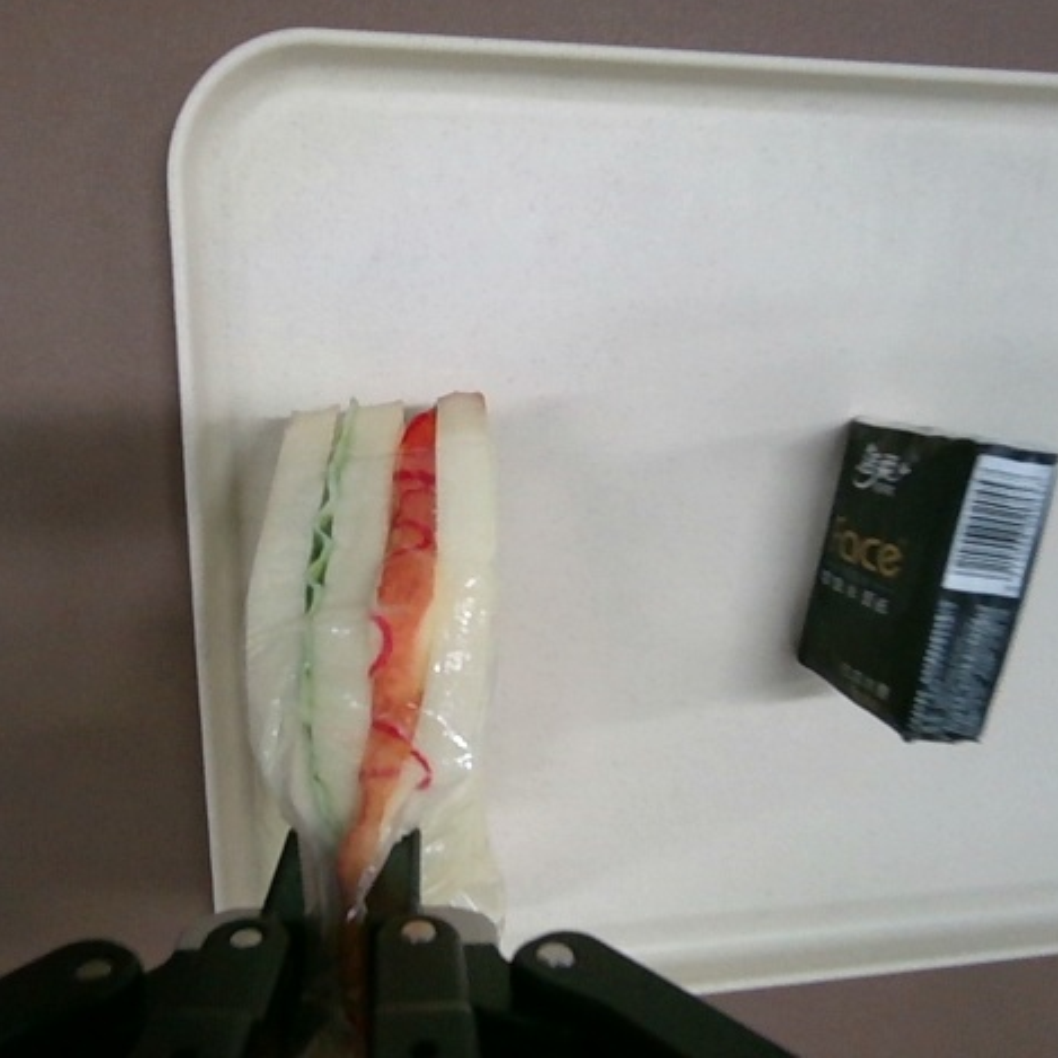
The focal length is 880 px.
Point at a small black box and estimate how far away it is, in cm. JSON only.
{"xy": [932, 529], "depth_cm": 20.7}
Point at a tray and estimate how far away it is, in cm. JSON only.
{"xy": [686, 262], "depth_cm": 23.5}
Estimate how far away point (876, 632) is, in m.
0.224
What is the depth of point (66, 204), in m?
0.211
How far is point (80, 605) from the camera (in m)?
0.230
